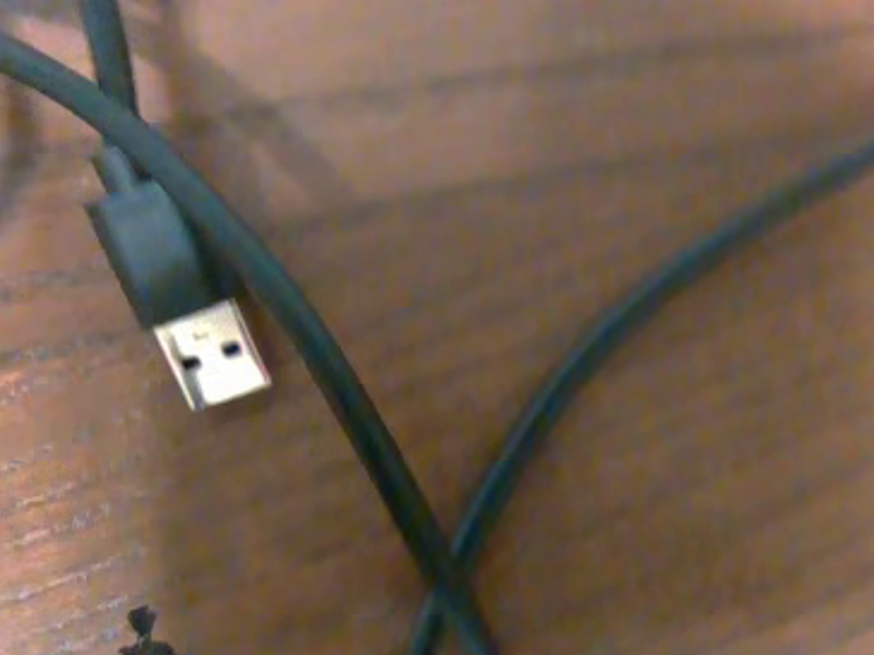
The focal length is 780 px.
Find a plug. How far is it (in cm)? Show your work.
Pixel: (183, 308)
Endpoints: (97, 160), (238, 397)
Size in pixels = √((238 − 97)² + (397 − 160)²) = 276 px
Real size ≈ 3.7 cm
Depth = focal length × real size / size in pixels = 780 × 3.7 / 276 = 10.5 cm
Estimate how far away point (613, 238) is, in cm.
12.3
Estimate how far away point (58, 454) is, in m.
0.113
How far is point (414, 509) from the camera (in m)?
0.111
